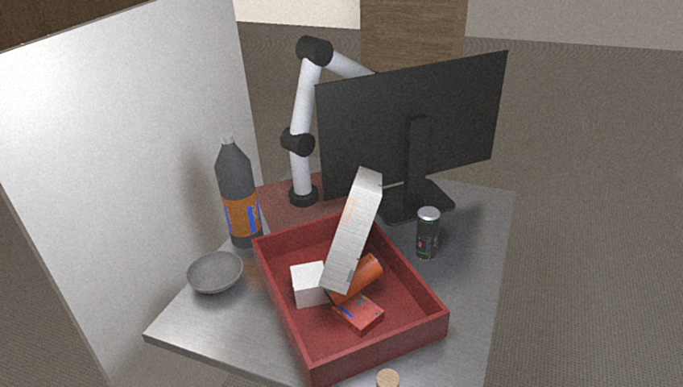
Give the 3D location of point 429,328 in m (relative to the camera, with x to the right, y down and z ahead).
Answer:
(0.175, 0.268, 0.924)

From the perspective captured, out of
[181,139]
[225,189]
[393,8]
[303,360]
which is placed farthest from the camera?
[393,8]

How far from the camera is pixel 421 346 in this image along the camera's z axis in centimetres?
94.6

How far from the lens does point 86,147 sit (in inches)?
39.89

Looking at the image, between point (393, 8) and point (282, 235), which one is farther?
point (393, 8)

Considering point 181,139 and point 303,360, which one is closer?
point 303,360

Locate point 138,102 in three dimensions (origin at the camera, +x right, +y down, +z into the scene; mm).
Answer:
(-493, -219, 1126)

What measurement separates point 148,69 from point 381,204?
0.705 meters

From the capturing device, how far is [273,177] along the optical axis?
9.634ft

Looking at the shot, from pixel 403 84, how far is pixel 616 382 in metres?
1.395

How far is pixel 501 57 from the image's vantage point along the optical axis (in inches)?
47.17

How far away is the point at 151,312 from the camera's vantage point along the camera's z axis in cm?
130.7

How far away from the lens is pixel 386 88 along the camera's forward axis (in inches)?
44.22

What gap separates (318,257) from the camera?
117.6cm

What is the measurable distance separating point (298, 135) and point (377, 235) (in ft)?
1.114

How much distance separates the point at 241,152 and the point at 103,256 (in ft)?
1.356

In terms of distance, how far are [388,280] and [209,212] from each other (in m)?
0.672

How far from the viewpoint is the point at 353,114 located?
112.8cm

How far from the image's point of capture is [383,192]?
4.558 feet

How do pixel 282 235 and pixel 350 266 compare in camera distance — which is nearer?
pixel 350 266

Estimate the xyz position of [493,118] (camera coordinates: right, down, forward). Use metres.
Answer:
(0.424, -0.210, 1.297)

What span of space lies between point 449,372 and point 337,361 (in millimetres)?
223

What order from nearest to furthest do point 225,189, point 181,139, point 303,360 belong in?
point 303,360, point 225,189, point 181,139
